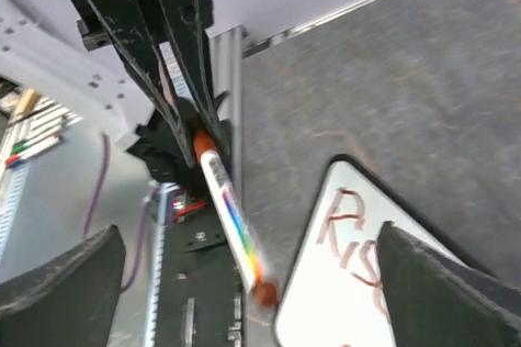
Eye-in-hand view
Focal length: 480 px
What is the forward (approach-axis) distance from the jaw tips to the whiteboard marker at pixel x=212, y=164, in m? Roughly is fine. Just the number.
0.08
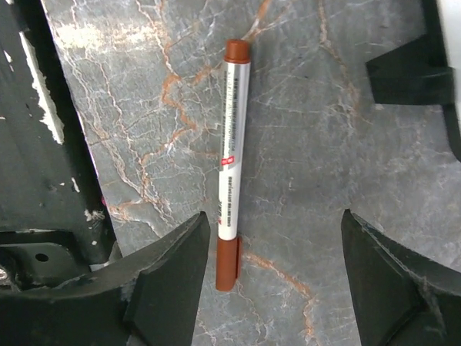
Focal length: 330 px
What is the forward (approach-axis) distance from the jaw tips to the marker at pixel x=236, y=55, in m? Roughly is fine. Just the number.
0.04
